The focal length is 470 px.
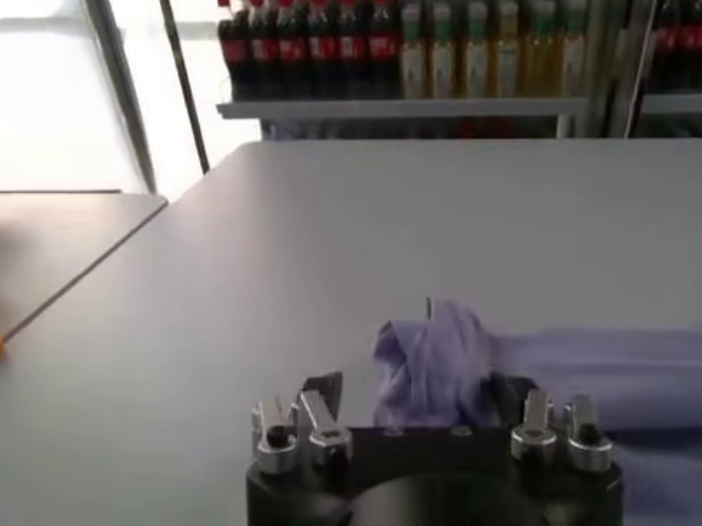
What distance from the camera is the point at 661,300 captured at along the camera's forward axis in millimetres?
320

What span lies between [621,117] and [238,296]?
93.9 centimetres

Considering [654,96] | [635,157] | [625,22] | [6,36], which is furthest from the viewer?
[6,36]

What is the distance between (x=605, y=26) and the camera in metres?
0.963

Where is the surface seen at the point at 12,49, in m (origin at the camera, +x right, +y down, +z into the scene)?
(-1.316, -0.832, 1.955)

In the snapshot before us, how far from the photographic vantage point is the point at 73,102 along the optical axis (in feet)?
6.665

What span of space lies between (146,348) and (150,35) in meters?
1.838

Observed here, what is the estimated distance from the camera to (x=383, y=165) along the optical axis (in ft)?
1.905

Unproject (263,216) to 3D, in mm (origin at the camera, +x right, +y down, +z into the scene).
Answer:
(-87, -47, 489)

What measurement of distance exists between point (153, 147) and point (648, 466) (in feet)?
7.079

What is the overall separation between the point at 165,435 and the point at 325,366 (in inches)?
3.82

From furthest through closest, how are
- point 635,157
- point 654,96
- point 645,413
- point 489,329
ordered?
point 654,96
point 635,157
point 489,329
point 645,413

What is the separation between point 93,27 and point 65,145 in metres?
0.570

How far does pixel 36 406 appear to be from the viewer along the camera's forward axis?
0.957 ft

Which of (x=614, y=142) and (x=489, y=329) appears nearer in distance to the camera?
(x=489, y=329)

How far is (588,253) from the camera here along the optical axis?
1.245 ft

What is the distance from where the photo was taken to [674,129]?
118.8 centimetres

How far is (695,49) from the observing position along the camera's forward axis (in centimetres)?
97.5

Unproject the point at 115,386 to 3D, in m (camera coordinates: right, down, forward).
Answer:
(-0.145, 0.077, 0.302)

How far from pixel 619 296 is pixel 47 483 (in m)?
0.369

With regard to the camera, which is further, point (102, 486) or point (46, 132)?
point (46, 132)

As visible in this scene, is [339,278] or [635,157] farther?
[635,157]

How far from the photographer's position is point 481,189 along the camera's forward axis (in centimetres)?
50.0
